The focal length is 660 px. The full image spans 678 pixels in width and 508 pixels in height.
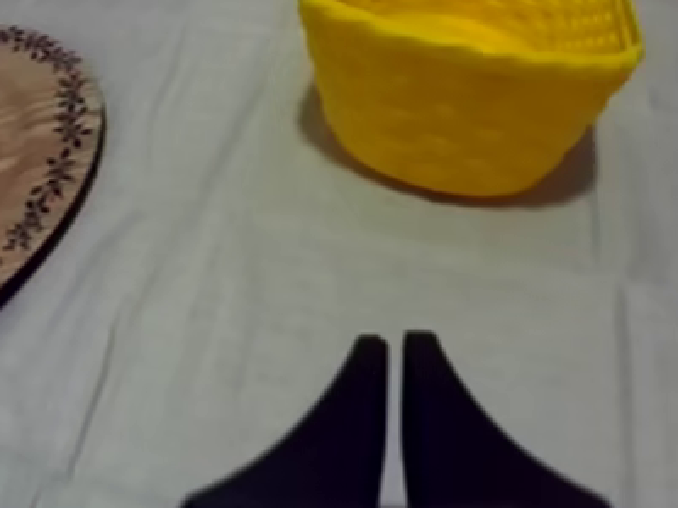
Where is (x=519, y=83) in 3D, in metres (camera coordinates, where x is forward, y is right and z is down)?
(0.287, 0.082, -0.078)

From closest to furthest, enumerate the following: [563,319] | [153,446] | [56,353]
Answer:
[153,446]
[56,353]
[563,319]

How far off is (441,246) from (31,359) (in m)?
0.21

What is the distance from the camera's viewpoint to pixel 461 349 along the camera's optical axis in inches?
12.02

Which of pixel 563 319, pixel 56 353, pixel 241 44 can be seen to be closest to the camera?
pixel 56 353

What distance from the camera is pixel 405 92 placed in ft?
1.00

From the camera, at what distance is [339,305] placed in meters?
0.32

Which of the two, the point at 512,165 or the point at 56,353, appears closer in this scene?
the point at 56,353

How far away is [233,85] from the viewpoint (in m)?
0.42

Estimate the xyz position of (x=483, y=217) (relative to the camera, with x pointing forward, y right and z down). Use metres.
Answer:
(0.359, 0.080, -0.020)

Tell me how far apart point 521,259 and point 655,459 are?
12.8 cm

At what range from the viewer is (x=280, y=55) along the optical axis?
0.44 metres

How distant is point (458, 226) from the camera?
35.4 centimetres

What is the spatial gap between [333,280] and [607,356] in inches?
5.60

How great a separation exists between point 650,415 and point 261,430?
0.18 metres

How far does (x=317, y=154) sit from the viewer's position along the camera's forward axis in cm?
38.2

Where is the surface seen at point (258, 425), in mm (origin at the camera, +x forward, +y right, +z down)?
(273, -35, 73)

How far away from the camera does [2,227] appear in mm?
322

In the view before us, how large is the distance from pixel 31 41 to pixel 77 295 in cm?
24.0

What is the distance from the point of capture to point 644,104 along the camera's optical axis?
448mm

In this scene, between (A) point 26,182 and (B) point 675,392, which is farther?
(A) point 26,182

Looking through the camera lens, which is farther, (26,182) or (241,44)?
(241,44)

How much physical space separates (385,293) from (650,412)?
0.14 m
